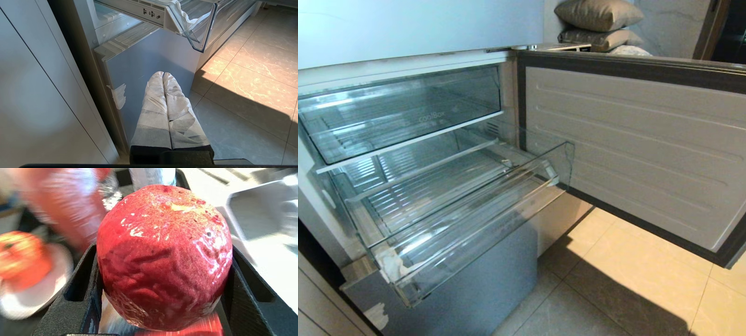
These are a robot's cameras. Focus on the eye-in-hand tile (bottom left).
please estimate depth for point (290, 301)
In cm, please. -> 20.9 centimeters
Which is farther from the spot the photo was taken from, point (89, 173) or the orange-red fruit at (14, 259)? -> the orange-red fruit at (14, 259)
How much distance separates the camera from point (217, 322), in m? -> 0.204 meters
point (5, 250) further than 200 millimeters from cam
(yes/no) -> yes
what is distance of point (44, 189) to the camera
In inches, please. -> 6.7 inches
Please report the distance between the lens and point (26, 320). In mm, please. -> 247 millimeters
